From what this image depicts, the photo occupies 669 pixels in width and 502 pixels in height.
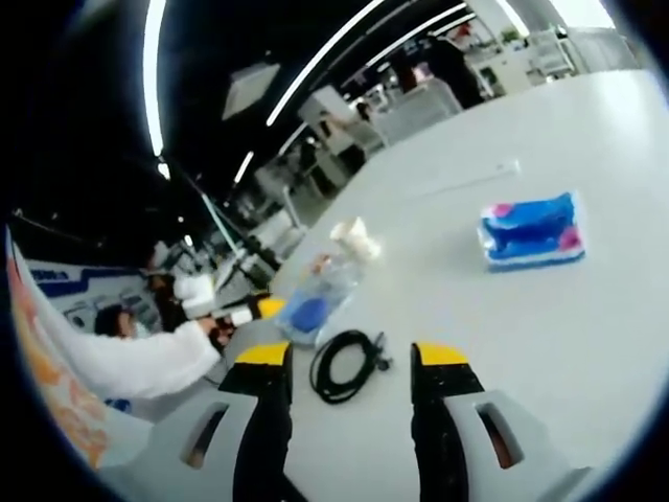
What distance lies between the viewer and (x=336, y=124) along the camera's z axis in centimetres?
300.7

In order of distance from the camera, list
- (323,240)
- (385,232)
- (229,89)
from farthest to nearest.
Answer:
(229,89)
(323,240)
(385,232)

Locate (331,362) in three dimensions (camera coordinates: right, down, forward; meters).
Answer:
(-0.022, 0.170, 0.288)

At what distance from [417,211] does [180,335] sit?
0.502m

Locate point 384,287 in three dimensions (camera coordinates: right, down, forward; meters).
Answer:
(0.059, 0.066, 0.341)

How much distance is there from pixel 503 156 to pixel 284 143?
14.623ft

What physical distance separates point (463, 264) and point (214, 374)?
2.227 ft

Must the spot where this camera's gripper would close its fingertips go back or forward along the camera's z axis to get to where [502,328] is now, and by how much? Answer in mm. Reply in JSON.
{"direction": "forward", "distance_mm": 38}

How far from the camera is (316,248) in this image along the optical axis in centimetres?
68.1

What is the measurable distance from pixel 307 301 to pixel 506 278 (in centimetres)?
36.4

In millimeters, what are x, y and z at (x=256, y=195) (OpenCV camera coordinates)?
(-1969, -1087, 4475)

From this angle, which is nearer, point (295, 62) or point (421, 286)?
point (421, 286)

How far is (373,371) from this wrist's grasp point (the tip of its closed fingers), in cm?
14.5

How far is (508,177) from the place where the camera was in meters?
0.298

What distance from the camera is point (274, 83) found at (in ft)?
9.628

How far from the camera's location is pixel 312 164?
13.957 ft

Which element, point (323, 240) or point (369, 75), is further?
point (369, 75)

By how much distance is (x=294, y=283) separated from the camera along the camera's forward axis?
59.6cm

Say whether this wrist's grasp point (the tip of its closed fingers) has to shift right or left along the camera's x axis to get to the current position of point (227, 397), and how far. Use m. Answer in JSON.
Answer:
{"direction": "left", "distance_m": 0.052}

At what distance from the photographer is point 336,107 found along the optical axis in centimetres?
336.9

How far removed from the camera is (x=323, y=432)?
199 mm

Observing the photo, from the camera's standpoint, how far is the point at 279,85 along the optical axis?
3084 mm

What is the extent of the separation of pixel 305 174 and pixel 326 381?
453.3 centimetres

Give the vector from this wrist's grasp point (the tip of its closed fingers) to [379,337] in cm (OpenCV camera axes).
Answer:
(3.1, 6.3, 13.7)

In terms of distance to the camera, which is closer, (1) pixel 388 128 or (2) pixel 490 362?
(2) pixel 490 362

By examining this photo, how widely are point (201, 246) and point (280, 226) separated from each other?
2508 mm

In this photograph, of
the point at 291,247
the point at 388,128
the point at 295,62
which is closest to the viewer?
the point at 388,128
